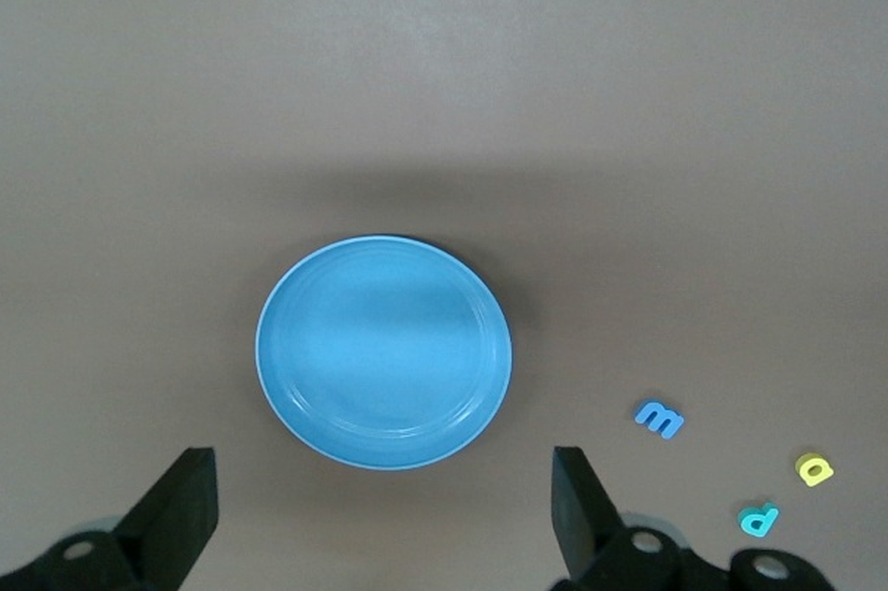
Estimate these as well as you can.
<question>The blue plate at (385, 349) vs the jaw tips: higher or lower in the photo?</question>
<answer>In the photo, the blue plate at (385, 349) appears higher than the jaw tips.</answer>
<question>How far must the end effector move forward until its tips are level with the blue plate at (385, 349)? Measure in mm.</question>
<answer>Close to 289 mm.</answer>
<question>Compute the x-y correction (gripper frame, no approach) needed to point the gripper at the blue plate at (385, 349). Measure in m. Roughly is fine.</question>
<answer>Move the gripper 0.02 m to the left and 0.05 m down.</answer>
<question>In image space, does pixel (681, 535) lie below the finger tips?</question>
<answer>Yes.</answer>
